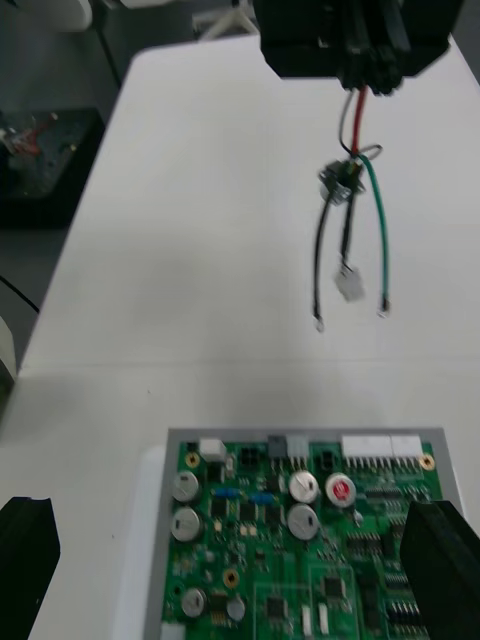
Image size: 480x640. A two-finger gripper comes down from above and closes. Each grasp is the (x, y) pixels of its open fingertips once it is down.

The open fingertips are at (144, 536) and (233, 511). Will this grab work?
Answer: Yes

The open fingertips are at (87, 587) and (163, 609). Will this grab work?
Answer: No

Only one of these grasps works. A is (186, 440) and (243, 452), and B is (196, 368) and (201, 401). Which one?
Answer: A

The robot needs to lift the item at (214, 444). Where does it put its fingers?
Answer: [[195, 439], [231, 463]]

